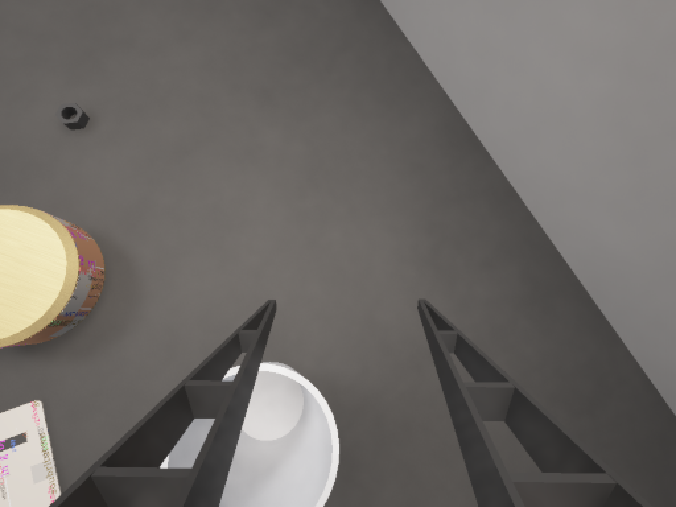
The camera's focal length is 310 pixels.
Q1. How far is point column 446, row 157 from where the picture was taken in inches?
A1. Close to 10.7 in.

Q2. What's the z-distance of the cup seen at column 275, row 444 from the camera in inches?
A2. About 8.0 in from the camera.

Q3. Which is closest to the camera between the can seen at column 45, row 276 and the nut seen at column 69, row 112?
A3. Pretty sure it's the can.

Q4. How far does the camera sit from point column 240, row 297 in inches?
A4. Its depth is about 8.9 in.

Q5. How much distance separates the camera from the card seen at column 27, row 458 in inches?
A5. The camera is 7.5 in from the card seen at column 27, row 458.

